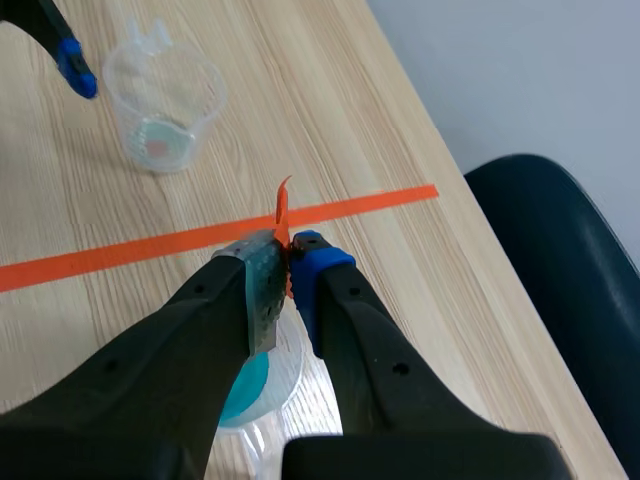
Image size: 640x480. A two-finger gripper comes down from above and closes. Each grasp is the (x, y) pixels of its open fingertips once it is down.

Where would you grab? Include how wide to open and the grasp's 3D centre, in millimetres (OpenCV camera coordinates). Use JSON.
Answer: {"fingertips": [[98, 56], [153, 91]], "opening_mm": 53, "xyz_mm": [-173, -142, 335]}

